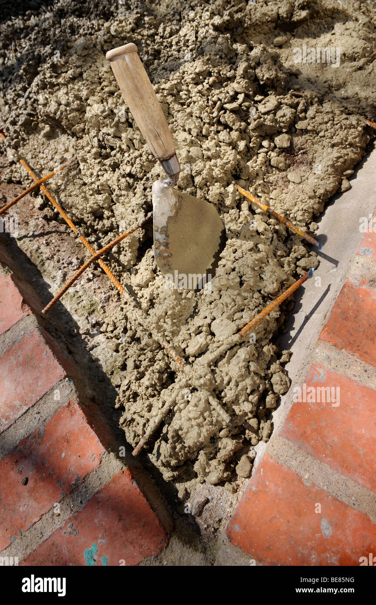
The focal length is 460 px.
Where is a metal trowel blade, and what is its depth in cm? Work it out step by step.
Location: (184, 236)
Edge pixels: (162, 181), (197, 287)
Size in the image = sqrt((197 - 162)^2 + (287 - 181)^2) = 112 px
True size: about 11.7 cm
Depth = focal length * true size / size in the image = 460 * 11.7 / 112 = 48.1 cm
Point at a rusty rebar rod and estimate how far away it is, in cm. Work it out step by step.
Location: (92, 260)
Edge pixels: (41, 311), (150, 212)
Size in the image = sqrt((150 - 41)^2 + (311 - 212)^2) = 147 px
True size: about 16.3 cm
Depth = focal length * true size / size in the image = 460 * 16.3 / 147 = 51.0 cm
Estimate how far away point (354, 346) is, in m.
0.389
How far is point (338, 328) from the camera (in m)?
0.397
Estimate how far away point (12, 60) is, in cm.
60.7
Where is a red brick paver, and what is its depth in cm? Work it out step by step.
Location: (105, 530)
Edge pixels: (21, 564), (152, 510)
Size in the image = sqrt((152 - 21)^2 + (564 - 510)^2) = 142 px
True size: about 11.9 cm
Depth = focal length * true size / size in the image = 460 * 11.9 / 142 = 38.5 cm
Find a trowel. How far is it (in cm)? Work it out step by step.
Location: (171, 205)
Edge pixels: (124, 45), (200, 287)
Size in the image = sqrt((200 - 124)^2 + (287 - 45)^2) = 254 px
True size: about 26.3 cm
Depth = focal length * true size / size in the image = 460 * 26.3 / 254 = 47.6 cm
